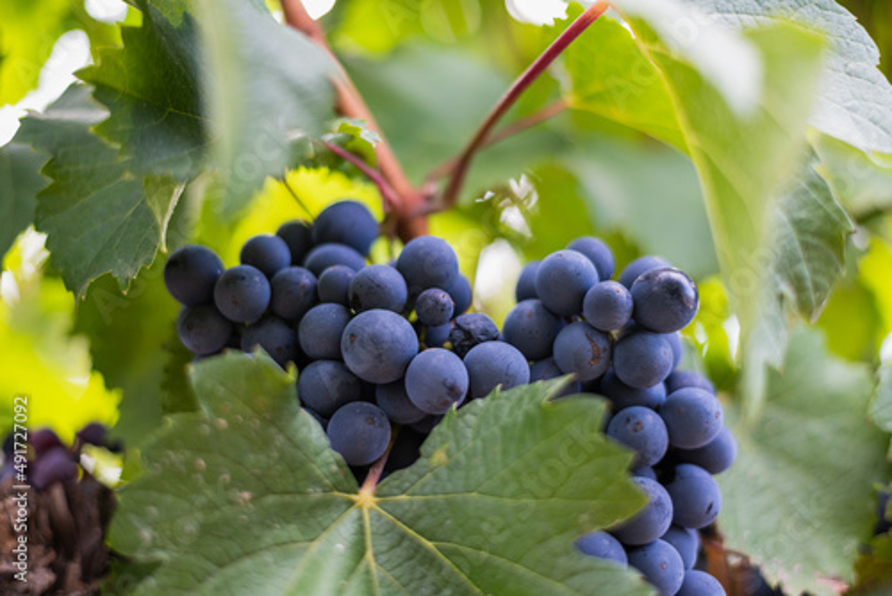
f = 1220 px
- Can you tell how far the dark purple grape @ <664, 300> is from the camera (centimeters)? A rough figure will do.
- 22 centimeters
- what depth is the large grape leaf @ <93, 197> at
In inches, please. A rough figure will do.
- 10 inches
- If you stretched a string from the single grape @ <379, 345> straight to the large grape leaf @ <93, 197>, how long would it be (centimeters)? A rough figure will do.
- 7 centimeters
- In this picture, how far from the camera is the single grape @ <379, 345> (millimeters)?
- 214 millimeters
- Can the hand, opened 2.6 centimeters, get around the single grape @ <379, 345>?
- Yes
